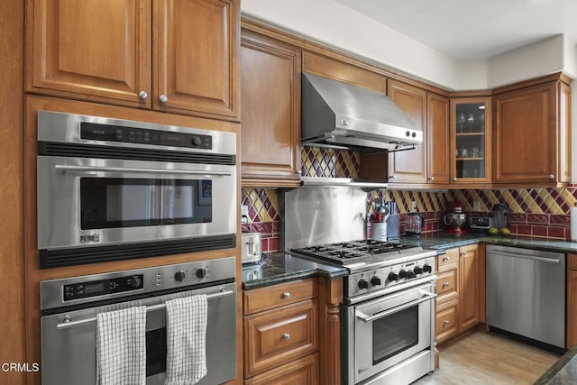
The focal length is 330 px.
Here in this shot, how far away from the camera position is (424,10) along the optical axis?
246cm

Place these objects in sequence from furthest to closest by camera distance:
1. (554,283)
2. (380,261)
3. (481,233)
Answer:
(481,233) → (554,283) → (380,261)

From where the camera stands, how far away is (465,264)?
9.86ft

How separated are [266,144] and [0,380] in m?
1.59

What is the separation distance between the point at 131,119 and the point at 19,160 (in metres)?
0.41

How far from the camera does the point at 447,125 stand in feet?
10.9

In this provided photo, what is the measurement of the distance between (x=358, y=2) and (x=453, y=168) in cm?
190

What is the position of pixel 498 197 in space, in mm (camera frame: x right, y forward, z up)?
(2330, 3617, -50)

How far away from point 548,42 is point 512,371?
282 centimetres

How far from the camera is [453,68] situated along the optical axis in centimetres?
330

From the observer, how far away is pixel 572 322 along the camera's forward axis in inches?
104

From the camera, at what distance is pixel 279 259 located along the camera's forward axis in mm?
2203

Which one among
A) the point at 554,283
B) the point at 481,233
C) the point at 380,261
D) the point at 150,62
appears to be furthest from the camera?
the point at 481,233

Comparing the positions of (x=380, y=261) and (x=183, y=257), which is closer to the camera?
(x=183, y=257)

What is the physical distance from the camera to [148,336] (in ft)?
4.60

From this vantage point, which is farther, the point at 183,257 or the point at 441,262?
the point at 441,262

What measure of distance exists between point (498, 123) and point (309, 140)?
87.3 inches

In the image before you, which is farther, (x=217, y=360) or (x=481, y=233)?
(x=481, y=233)

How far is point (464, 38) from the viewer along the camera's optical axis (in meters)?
2.91

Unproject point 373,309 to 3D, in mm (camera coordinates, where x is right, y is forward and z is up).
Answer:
(538, 2055, -740)

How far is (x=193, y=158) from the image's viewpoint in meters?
1.49

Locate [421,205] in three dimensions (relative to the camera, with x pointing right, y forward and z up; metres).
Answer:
(1.47, 3.59, -0.14)

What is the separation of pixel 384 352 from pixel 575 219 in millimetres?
2276
